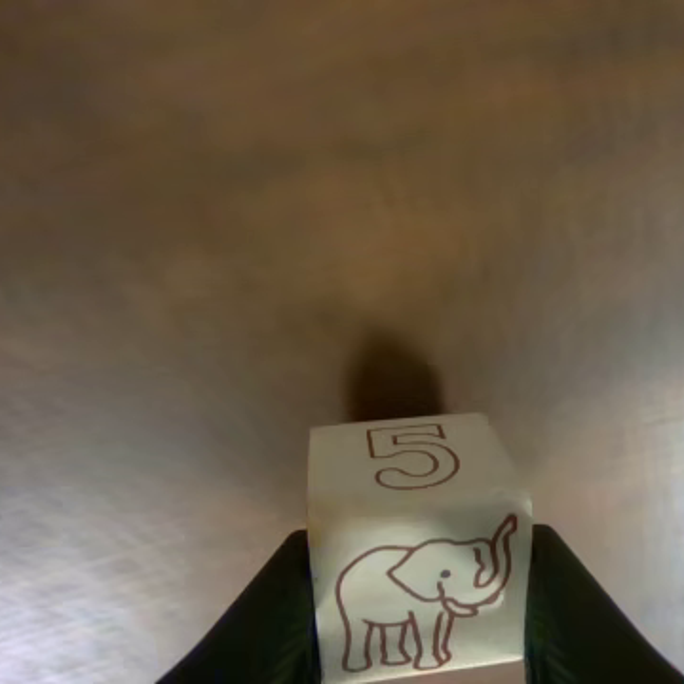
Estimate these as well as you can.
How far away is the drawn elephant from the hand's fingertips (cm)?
0.7 cm.
